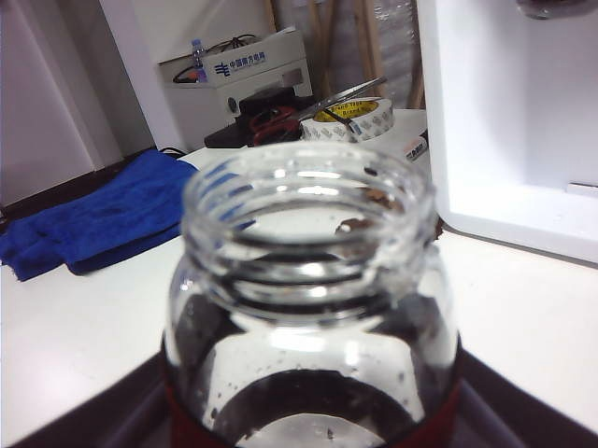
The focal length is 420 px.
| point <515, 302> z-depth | 9.2 inches. |
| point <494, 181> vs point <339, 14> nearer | Point <494, 181>. |
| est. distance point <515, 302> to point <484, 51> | 5.7 inches. |
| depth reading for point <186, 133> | 82.3 inches. |
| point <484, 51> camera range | 9.8 inches. |
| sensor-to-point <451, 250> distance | 11.3 inches. |
